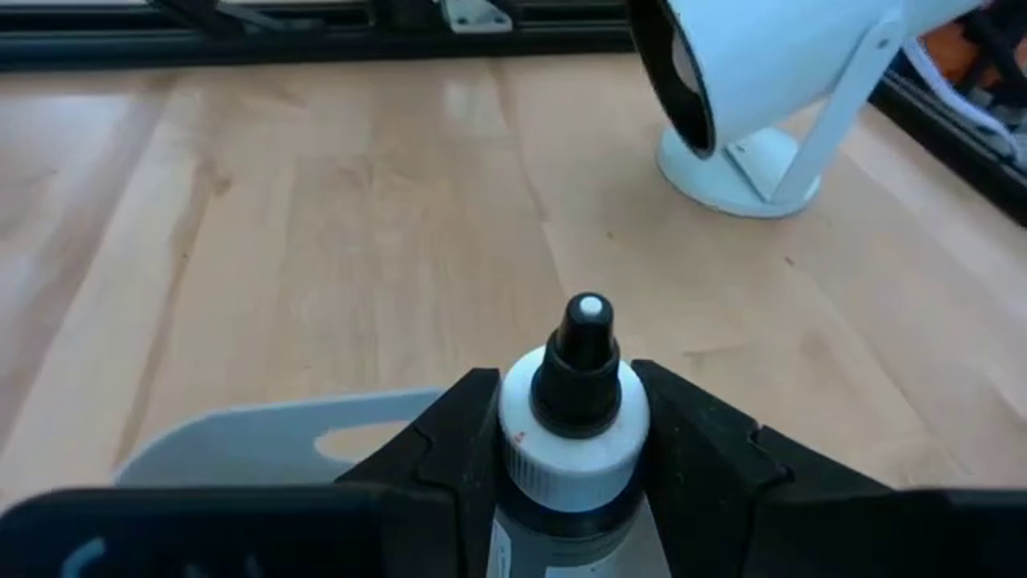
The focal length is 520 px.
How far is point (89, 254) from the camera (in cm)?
26.3
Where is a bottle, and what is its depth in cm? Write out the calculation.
Pixel: (572, 392)
Endpoints: (503, 432), (644, 441)
Size in pixels = √((644 − 503)² + (441 − 432)²) = 141 px
Real size ≈ 2.4 cm
Depth = focal length × real size / size in pixels = 520 × 2.4 / 141 = 8.9 cm
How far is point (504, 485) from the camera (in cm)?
9.2
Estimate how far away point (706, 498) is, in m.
0.072
